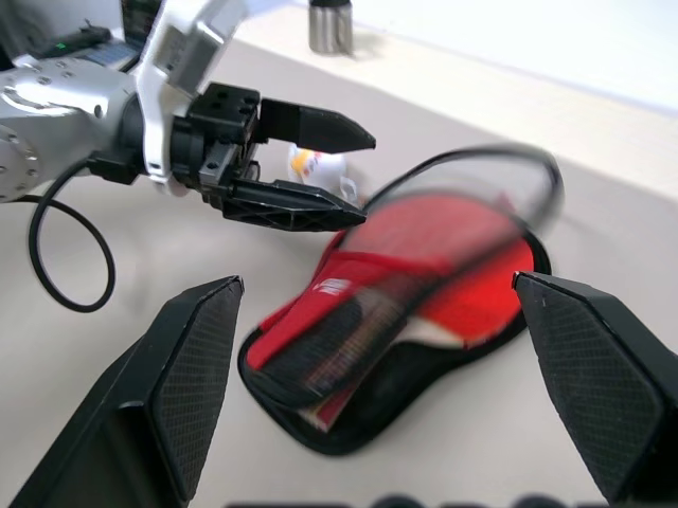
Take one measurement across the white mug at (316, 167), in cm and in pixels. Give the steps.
Actual size ≈ 7.1 cm
Edges: (288, 156), (355, 182)
Size in pixels = √((355 - 288)² + (182 - 156)²) = 72 px
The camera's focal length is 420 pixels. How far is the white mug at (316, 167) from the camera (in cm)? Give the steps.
Distance from the camera = focal length · actual size / size in pixels = 420 · 7.1 / 72 = 41.4 cm
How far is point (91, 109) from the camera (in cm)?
22.9
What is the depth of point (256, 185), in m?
0.22
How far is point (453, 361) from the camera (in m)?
0.29
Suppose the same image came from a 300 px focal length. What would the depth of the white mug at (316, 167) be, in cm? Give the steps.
Distance from the camera = focal length · actual size / size in pixels = 300 · 7.1 / 72 = 29.6 cm
